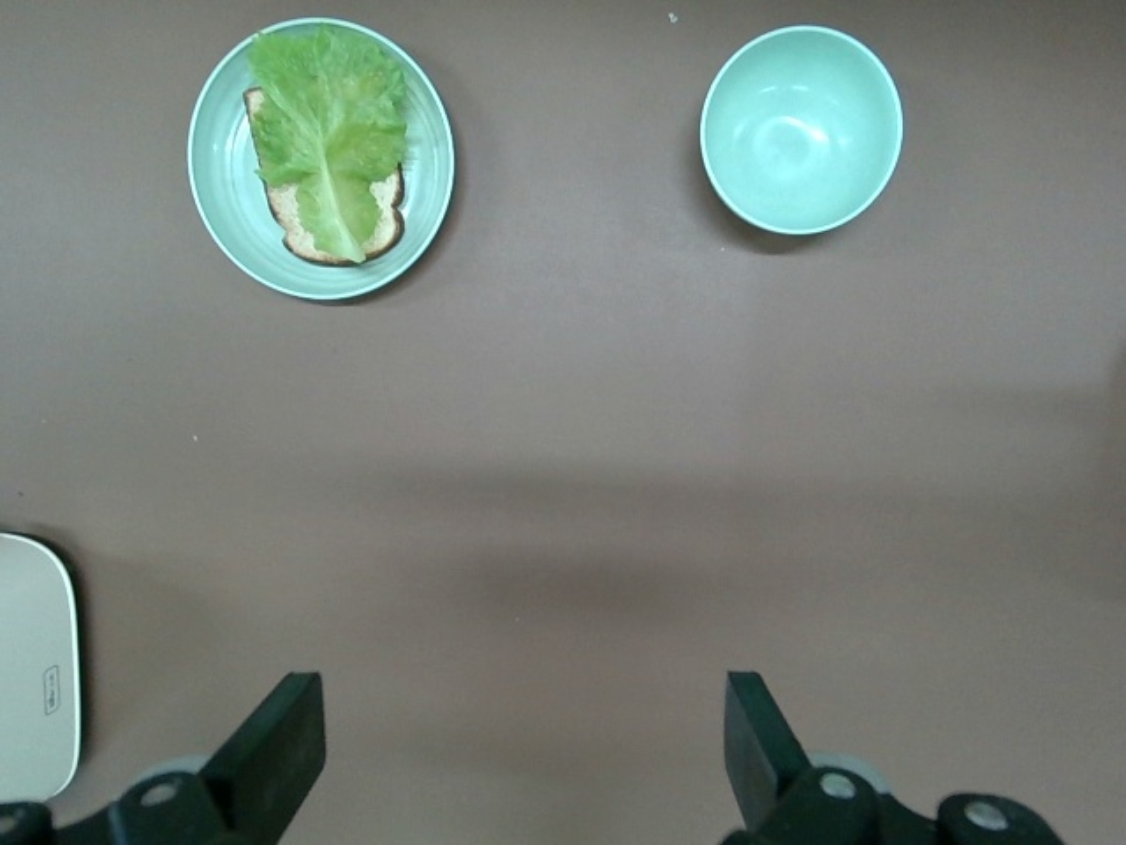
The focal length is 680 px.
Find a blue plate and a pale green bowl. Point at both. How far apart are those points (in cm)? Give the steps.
Blue plate: at (229, 192), depth ≈ 51.4 cm
Pale green bowl: at (803, 113), depth ≈ 48.9 cm
Offset across the image ≈ 42.9 cm
Depth offset = 51.4 - 48.9 = 2.5 cm
Straight-line distance = sqrt(offset across the image^2 + depth offset^2) = sqrt(42.9^2 + 2.5^2) = 43.0 cm
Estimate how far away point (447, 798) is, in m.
0.582
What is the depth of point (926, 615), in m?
0.544
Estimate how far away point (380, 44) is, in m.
0.489
